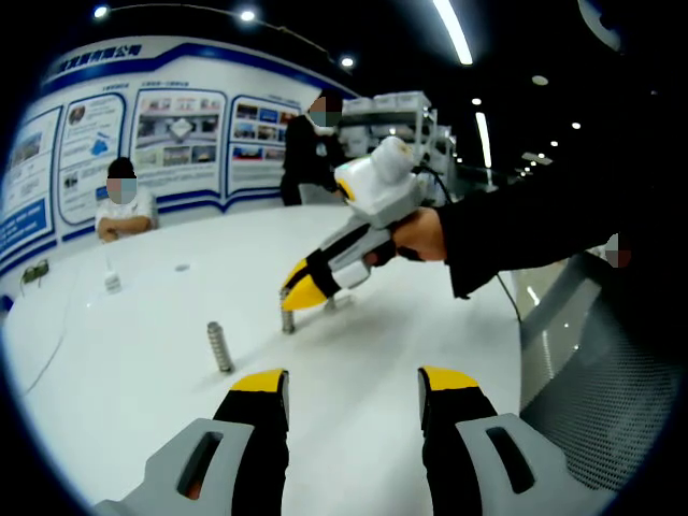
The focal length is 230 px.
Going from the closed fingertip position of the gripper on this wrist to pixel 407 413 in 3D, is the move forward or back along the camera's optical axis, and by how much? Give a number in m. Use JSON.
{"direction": "forward", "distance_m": 0.047}

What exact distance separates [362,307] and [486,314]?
203mm

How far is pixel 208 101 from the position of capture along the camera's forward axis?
1.423 m

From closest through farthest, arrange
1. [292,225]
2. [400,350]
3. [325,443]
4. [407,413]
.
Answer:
[325,443], [407,413], [400,350], [292,225]

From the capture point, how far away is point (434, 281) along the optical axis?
432 millimetres

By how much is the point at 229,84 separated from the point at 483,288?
259.0 centimetres

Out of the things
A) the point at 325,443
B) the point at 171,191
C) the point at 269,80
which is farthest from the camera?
the point at 269,80

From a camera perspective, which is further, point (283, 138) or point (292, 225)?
point (283, 138)

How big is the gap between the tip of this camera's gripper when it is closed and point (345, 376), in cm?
10.2

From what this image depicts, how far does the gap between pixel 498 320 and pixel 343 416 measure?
278 mm

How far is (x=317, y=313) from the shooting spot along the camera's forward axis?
30.5 cm

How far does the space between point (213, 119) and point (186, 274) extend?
2.061 meters

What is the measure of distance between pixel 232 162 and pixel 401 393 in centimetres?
241.0

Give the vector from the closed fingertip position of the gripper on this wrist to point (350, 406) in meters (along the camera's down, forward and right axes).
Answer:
(0.065, 0.054, -0.002)

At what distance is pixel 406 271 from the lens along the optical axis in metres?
0.468

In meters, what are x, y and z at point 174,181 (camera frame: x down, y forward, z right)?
(-0.730, 1.488, -1.543)

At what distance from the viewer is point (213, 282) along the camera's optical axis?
35.8 centimetres

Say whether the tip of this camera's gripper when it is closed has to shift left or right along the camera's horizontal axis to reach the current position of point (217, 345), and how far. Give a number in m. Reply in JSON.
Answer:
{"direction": "left", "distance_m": 0.120}

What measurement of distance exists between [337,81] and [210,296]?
3.605m

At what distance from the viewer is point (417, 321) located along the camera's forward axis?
0.976 feet

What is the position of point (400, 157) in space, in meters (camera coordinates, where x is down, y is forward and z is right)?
(-0.093, 0.181, 0.045)

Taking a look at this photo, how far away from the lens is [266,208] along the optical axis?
243.7 centimetres

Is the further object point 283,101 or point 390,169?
point 283,101

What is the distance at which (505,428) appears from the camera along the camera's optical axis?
45 mm

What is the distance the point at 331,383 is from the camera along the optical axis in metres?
0.194

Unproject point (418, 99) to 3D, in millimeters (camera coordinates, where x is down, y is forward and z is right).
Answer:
(-1732, 1872, 735)

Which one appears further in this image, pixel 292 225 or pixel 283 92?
pixel 283 92
